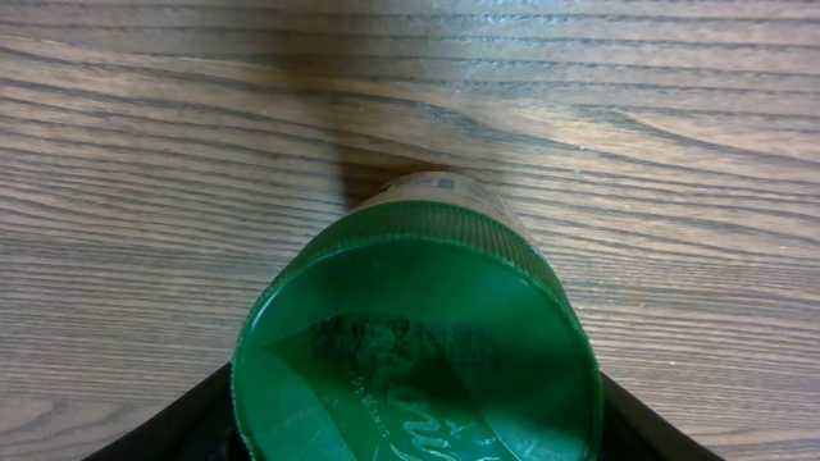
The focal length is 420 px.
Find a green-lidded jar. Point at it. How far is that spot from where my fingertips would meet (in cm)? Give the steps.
Where the fingertips would meet: at (407, 378), depth ≈ 9.5 cm
Green-lidded jar: at (414, 357), depth ≈ 7.1 cm
Forward = object depth − fingertip depth = 7.1 − 9.5 = -2.4 cm
Right of the fingertips ≈ 0.1 cm
Down from the fingertips ≈ -1.2 cm
Total distance = √(forward² + right² + down²) = √((-2.4)² + 0.1² + (-1.2)²) = 2.7 cm
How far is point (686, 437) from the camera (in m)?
0.061
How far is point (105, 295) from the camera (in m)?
0.174
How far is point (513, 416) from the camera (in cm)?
7.3
